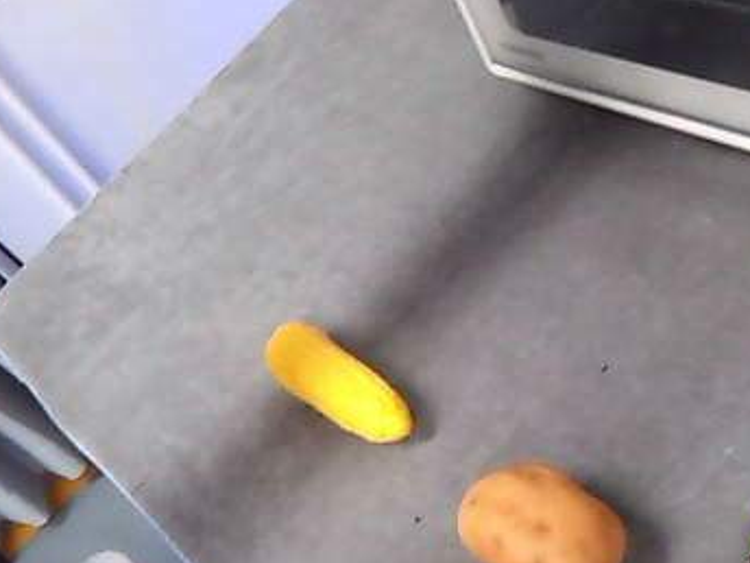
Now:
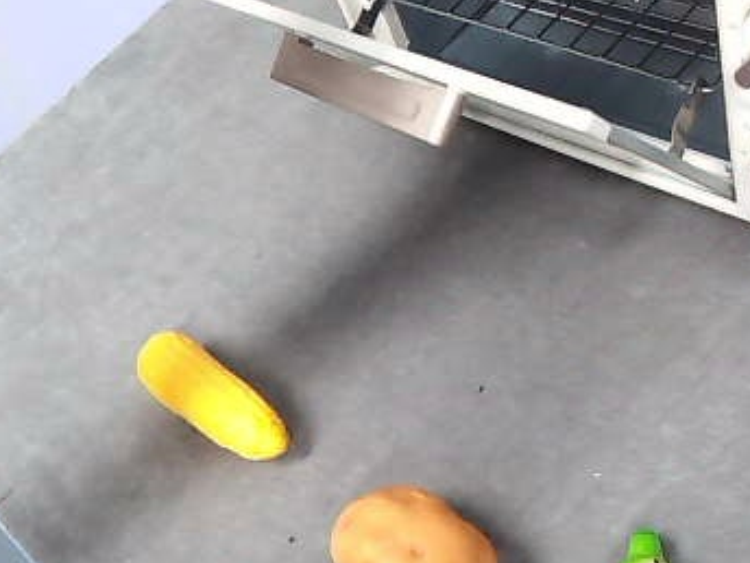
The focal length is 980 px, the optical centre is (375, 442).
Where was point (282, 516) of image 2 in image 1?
[407, 496]
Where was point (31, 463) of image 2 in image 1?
[167, 451]
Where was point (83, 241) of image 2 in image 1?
[210, 240]
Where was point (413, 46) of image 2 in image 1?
[530, 35]
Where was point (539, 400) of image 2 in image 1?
[665, 378]
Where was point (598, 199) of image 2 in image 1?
[721, 176]
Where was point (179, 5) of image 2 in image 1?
[296, 10]
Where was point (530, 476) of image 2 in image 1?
[658, 454]
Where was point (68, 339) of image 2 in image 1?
[198, 333]
